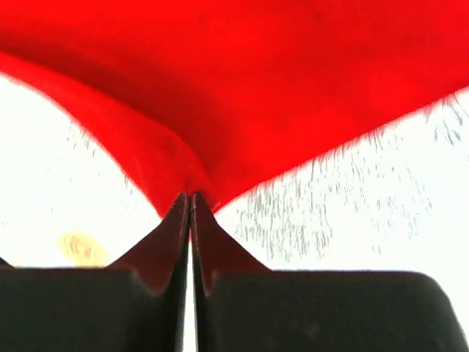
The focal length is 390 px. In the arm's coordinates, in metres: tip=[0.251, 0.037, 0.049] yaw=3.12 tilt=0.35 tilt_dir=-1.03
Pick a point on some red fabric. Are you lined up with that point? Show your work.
Red fabric: pixel (225, 44)
Where the gripper would land: (208, 143)
Offset right in the picture ≈ 0.006 m
Offset up in the picture ≈ 0.047 m
Picture right, in the arm's axes = (cos(yaw), sin(yaw)) = (cos(3.12), sin(3.12)) = (-1.000, 0.022)
Picture up, in the arm's axes = (-sin(yaw), cos(yaw)) = (-0.022, -1.000)
Move = offset right · picture right + offset up · picture up = 0.006 · (-1.000, 0.022) + 0.047 · (-0.022, -1.000) = (-0.007, -0.047) m
Target = tip + move = (0.251, 0.037) + (-0.007, -0.047) = (0.244, -0.010) m
Length of the move = √((-0.007)² + (-0.047)²) = 0.048 m
Lined up (within 0.02 m)? 0.048 ≥ 0.02, so no
